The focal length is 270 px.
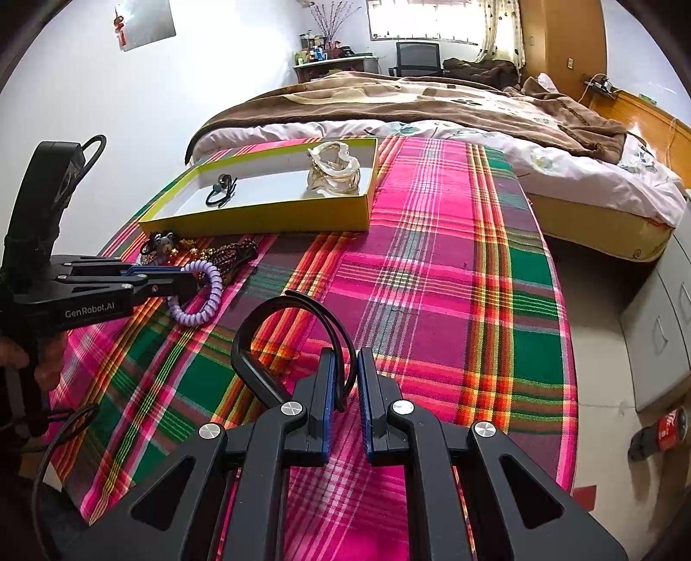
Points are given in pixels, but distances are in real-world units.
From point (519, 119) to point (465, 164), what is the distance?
2.564ft

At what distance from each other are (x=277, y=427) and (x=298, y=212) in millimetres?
177

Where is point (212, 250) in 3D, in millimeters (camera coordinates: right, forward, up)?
(-125, 230, 38)

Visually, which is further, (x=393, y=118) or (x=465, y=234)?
(x=393, y=118)

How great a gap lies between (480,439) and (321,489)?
0.082m

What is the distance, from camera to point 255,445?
61 mm

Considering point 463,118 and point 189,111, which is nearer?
point 463,118

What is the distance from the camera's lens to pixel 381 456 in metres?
0.065

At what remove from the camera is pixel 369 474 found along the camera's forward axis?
0.338ft

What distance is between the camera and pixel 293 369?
0.145m

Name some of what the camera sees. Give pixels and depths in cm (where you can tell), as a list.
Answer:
- green bead (217, 187): 31.4 cm
- black band (268, 345)
- brown blanket (432, 103): 73.9 cm
- cola bottle (665, 427)
- yellow-green box (258, 222): 22.5 cm
- plaid cloth (432, 281): 17.5 cm

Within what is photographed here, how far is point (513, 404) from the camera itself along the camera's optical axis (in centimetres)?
11.2

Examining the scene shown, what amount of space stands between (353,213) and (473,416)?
0.166 m

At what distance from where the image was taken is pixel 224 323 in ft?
0.572

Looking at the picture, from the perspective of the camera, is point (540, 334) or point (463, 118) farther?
point (463, 118)

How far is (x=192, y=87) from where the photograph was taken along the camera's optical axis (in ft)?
3.695

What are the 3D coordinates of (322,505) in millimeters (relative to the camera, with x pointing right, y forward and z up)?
(-10, 94, -101)

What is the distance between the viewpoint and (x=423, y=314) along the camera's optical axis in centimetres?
15.9
